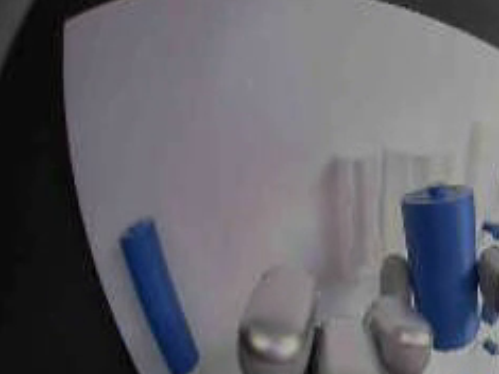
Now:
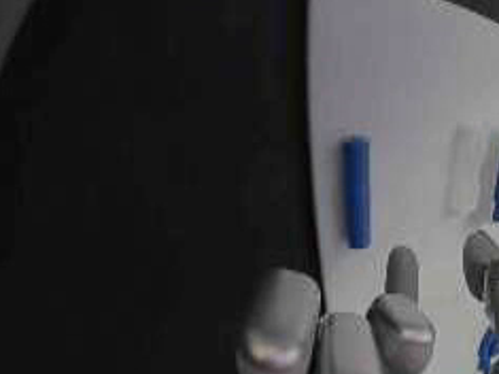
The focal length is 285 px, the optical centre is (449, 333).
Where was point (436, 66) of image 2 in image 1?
[276, 86]
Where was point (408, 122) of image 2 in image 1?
[241, 178]
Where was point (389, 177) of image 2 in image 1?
[228, 262]
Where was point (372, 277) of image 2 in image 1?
out of view
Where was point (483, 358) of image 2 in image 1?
out of view
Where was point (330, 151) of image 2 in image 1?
[128, 255]
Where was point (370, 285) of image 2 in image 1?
out of view
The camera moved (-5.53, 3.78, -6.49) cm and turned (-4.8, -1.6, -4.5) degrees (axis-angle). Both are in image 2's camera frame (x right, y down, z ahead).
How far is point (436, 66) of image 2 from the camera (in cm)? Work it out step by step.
Same point in image 1: (276, 86)
Lens distortion: too large to triangulate
Estimated depth ≈ 14.9 cm
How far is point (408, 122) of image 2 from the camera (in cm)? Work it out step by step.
Same point in image 1: (241, 178)
Lens distortion: too large to triangulate
Estimated depth ≈ 15.7 cm
